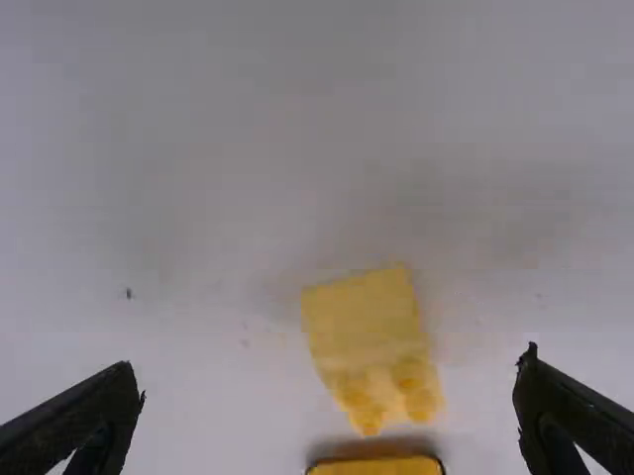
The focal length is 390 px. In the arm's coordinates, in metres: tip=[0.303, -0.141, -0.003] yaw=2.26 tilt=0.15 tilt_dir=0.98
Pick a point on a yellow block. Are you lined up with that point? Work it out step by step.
Yellow block: pixel (371, 342)
Where the gripper would land: (324, 327)
Gap right in the image ~ 0.013 m
Gap up in the image ~ -0.002 m
Image right, in the arm's axes = (cos(yaw), sin(yaw)) = (cos(2.26), sin(2.26)) = (-0.636, 0.772)
Image up, in the arm's axes = (-sin(yaw), cos(yaw)) = (-0.772, -0.636)
Move = gap right * image right + gap up * image up = 0.013 * (-0.636, 0.772) + (-0.002) * (-0.772, -0.636) = (-0.007, 0.011) m
Target = tip + move = (0.303, -0.141) + (-0.007, 0.011) = (0.296, -0.130) m
Distance to move = sqrt((-0.007)**2 + 0.011**2) = 0.013 m
Lined up (within 0.02 m)? 0.013 < 0.02, so yes
